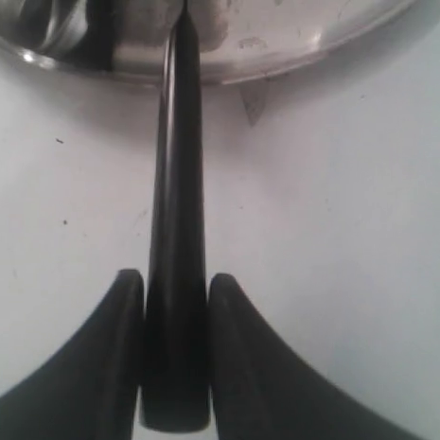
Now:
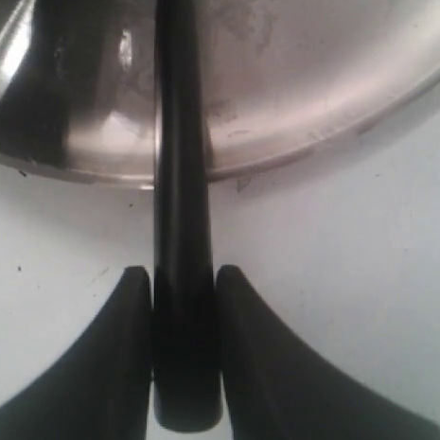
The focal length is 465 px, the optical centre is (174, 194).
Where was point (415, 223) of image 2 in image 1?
[405, 112]
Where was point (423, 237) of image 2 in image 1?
[415, 121]
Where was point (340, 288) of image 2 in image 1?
[361, 174]
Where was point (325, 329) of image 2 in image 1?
[360, 210]
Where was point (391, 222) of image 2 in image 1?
[385, 116]
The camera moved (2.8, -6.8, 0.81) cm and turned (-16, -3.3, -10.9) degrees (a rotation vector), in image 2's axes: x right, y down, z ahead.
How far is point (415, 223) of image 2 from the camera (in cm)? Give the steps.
In image 1: (405, 112)
Lens distortion: small
Without the rotation = (405, 112) rotated by (16, 3.3, 10.9) degrees = (486, 18)
Disparity in y = 18 - 223 = -205 px
Pixels from centre = 18 - 194 = -176 px
Depth = (focal length * move down - pixels from centre * move ahead) / disparity = (465 * (-6.8) - (-176) * 0.81) / (-205) = (-3162 - (-142.56)) / (-205) = -3019.44 / (-205) = 14.7 cm
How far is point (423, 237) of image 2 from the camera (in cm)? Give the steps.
In image 1: (415, 121)
Lens distortion: small
Without the rotation = (415, 121) rotated by (16, 3.3, 10.9) degrees = (494, 31)
Disparity in y = 31 - 237 = -206 px
Pixels from centre = 31 - 194 = -163 px
Depth = (focal length * move down - pixels from centre * move ahead) / disparity = (465 * (-6.8) - (-163) * 0.81) / (-206) = (-3162 - (-132.03)) / (-206) = -3029.97 / (-206) = 14.7 cm
